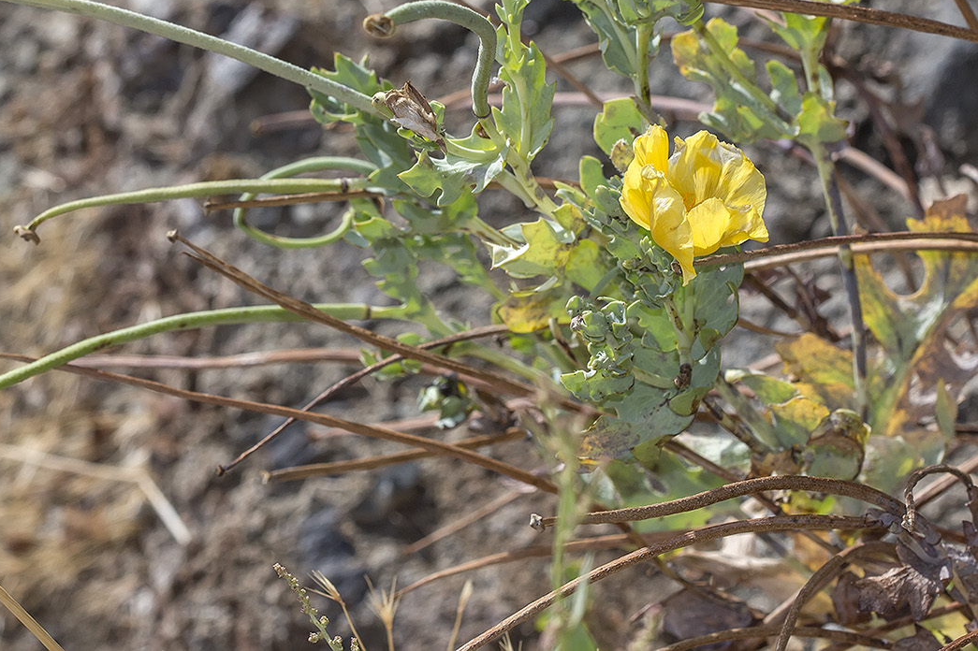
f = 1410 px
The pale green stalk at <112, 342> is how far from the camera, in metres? It's about 0.526m away.
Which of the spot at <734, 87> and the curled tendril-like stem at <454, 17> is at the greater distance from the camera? Farther: the spot at <734, 87>
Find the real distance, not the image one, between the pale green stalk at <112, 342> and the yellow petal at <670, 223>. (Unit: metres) Somewhere around 0.209m.
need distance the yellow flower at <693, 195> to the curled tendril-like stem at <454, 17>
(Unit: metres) About 0.101m, straight-line.
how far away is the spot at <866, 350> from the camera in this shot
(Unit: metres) Maybe 0.592m.
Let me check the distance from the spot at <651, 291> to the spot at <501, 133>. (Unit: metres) About 0.075m, straight-line.
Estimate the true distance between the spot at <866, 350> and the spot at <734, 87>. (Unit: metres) I'd say 0.126m.
